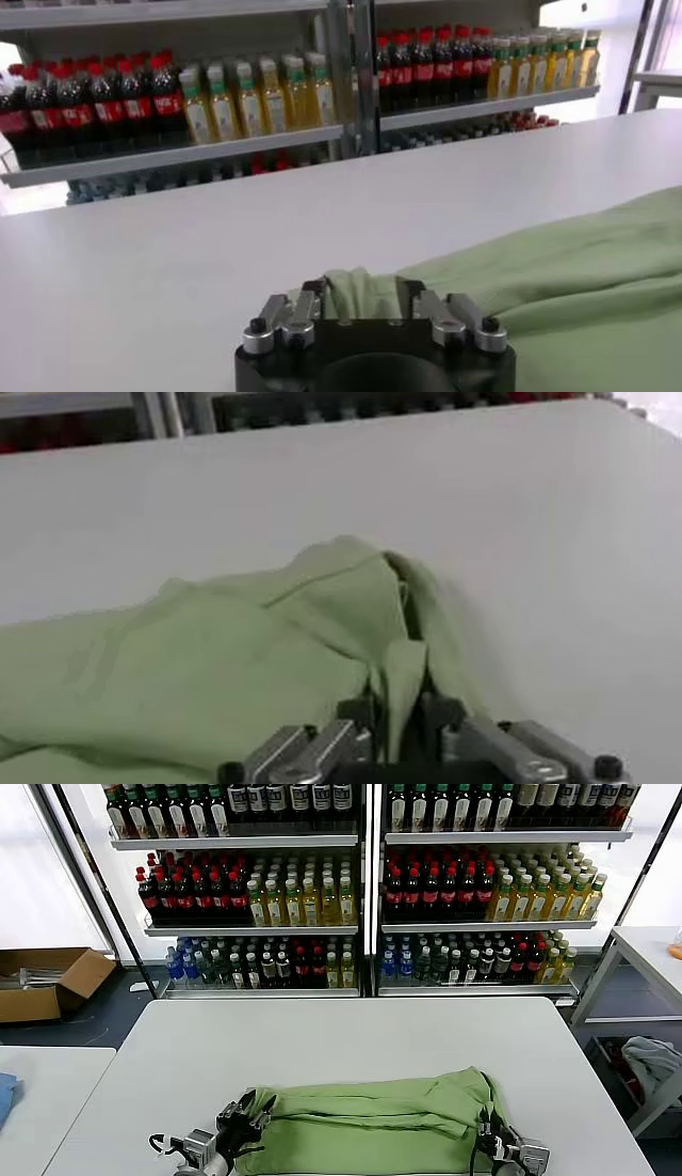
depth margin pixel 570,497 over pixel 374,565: 5.3 inches
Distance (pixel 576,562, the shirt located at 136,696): 9.4 inches
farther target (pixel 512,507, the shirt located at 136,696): Pixel 512,507
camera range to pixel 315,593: 10.0 inches
